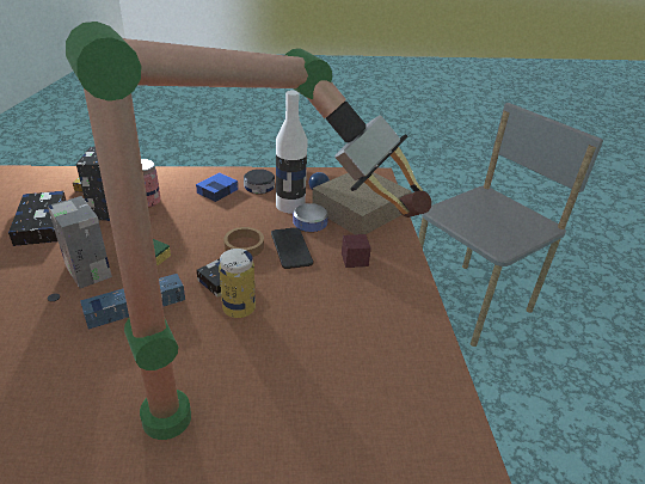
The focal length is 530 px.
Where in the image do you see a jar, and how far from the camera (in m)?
[237, 282], 0.965 m

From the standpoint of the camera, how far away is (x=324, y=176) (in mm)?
1401

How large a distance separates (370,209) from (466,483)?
25.70 inches

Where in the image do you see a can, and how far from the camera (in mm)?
(259, 181), 1400 mm

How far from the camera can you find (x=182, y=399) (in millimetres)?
821

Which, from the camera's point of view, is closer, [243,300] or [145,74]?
[145,74]

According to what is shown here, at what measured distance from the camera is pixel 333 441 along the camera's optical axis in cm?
81.7

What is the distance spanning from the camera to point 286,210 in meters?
1.341

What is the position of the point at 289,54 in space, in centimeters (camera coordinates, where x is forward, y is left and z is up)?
(79.8, 5.0, 28.5)

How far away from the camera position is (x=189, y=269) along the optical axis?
44.82 inches

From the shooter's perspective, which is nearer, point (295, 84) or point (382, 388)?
point (295, 84)

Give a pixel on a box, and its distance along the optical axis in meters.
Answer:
(35, 219), 1.197 meters

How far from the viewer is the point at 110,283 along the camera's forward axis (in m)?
1.086

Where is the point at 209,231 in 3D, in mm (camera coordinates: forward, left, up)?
(1260, 273, 26)

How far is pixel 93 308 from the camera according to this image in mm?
968

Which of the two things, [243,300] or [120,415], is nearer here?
[120,415]

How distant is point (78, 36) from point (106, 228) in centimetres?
83.2

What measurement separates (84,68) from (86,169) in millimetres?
792

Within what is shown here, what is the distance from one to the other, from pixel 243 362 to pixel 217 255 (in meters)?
0.327

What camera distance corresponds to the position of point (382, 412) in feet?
2.840
